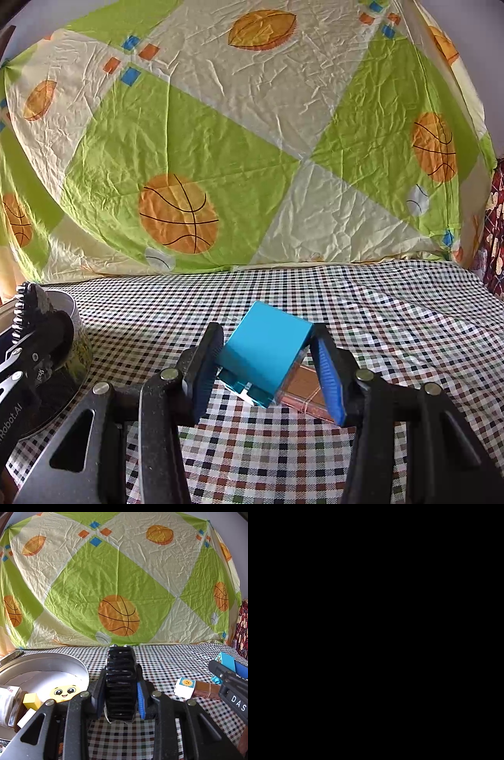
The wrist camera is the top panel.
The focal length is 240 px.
What distance separates point (403, 274) from the camera, in centimeters? Number only.
37.3
Which is farther out, point (195, 446) or the bright blue plastic building block at (266, 349)?
point (195, 446)
Figure out whether point (350, 433) or point (361, 376) is nearer the camera.
point (361, 376)
What depth does the camera see point (81, 210) at, in centimeters? Number only.
42.1
point (291, 89) further than 15 cm from cam
Answer yes or no.
Yes
How far does point (283, 159) lie from the point of view of this shot, in centimeters? Number only.
39.6
